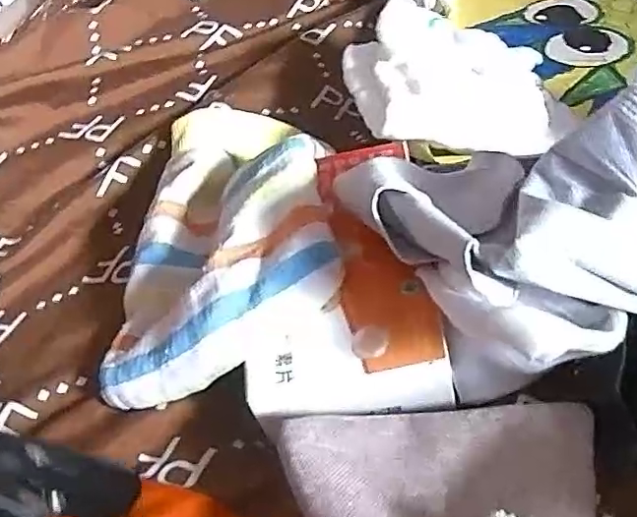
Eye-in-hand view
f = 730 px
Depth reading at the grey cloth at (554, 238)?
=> 21.6cm
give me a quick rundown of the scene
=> A cluttered pile sits on brown fabric printed with white letters and dotted lines. There's a cloth with blue, orange and yellow stripes, a white and orange box, a crumpled white item and some grey fabric. A yellow item with big cartoon eyes is at the top right, and something dark and orange is at the bottom left.
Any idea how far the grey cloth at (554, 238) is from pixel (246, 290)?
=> 11.8cm
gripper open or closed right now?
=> Can't tell, jaws aren't clearly visible
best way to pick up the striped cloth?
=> Pinch a raised fold of the fabric and lift slowly so it doesn't drag the box next to it.
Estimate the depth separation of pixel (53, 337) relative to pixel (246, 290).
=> 6.5cm
